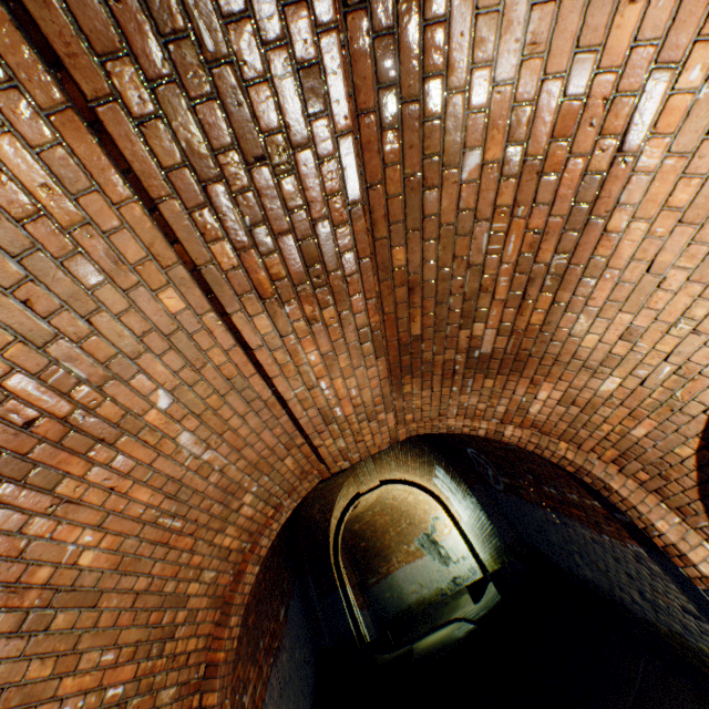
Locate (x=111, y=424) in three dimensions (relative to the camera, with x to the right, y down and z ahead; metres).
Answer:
(-1.22, 0.35, 1.78)

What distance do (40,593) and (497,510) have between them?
8041mm

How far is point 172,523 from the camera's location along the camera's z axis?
241 cm

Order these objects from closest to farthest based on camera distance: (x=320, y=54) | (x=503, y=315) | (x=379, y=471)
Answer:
(x=320, y=54) → (x=503, y=315) → (x=379, y=471)

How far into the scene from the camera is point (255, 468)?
300cm

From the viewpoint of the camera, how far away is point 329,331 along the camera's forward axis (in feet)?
7.23

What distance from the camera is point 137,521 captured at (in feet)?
7.01

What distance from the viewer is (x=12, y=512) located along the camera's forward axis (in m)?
1.51

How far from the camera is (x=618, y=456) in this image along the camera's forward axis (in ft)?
10.6

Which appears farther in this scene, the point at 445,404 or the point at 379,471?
the point at 379,471

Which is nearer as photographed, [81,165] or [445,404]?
[81,165]

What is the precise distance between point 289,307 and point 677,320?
222 cm

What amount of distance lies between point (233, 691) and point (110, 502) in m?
3.11

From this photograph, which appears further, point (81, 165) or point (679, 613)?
point (679, 613)

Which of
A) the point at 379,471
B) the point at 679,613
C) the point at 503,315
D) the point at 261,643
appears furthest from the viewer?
the point at 379,471

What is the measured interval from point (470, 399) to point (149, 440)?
110 inches

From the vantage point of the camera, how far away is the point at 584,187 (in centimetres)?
170

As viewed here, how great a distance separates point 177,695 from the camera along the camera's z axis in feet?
8.69

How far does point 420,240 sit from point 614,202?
3.07ft

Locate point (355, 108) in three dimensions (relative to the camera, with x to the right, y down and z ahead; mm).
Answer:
(2, -1003, 1442)

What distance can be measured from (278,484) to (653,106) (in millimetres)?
3608

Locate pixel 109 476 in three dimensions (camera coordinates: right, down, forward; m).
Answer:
(-1.30, 0.65, 1.87)

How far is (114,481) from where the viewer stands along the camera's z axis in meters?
1.91
